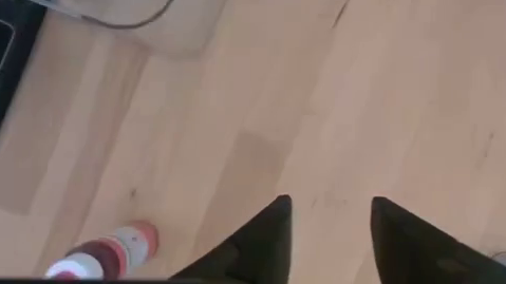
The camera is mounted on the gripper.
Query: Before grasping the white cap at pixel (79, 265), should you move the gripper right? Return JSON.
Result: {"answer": false}
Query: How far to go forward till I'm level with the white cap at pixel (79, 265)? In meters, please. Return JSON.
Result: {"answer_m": 0.071}
